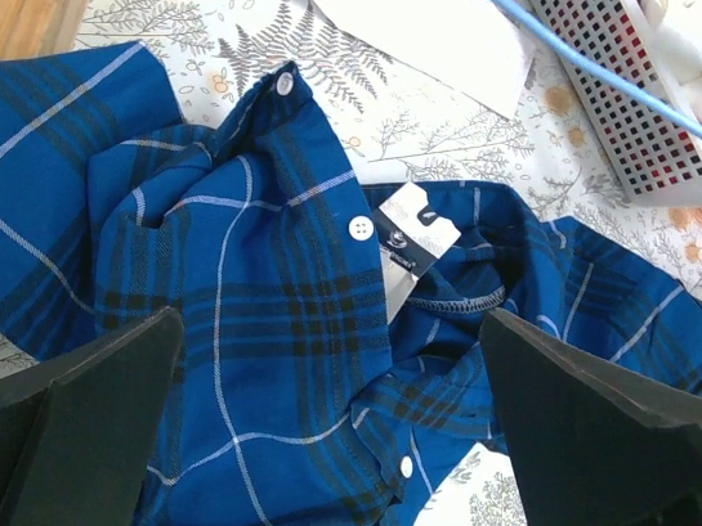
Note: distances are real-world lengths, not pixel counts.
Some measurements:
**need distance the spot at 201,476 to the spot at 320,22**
339 mm

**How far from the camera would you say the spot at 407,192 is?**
315 mm

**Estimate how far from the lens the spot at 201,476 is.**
240 mm

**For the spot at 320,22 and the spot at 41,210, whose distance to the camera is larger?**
the spot at 320,22

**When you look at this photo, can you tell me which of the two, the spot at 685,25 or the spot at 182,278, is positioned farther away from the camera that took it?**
the spot at 685,25

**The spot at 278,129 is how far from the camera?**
243 mm

